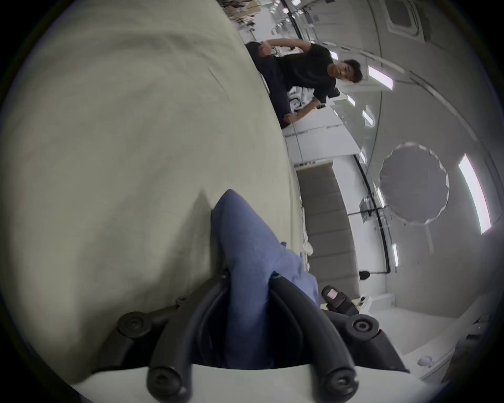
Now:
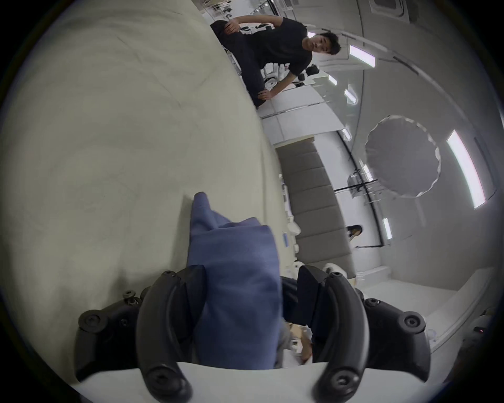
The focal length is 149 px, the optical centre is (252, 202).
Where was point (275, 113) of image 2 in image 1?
[295, 133]
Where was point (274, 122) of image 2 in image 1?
[294, 142]
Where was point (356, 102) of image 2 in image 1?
[373, 124]
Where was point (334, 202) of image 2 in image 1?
[346, 226]
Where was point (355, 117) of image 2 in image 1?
[371, 139]
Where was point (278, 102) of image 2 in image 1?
[299, 122]
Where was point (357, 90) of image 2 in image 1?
[374, 112]
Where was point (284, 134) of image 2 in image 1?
[303, 155]
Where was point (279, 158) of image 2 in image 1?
[298, 180]
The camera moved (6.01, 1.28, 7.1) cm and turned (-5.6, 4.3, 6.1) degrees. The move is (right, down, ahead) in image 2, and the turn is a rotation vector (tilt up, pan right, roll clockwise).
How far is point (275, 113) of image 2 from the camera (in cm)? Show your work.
Same point in image 1: (295, 133)
Lens distortion: too large to triangulate
Depth ≈ 308.6 cm
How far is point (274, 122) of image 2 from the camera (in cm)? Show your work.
Same point in image 1: (294, 142)
Lens distortion: too large to triangulate
Depth ≈ 299.7 cm
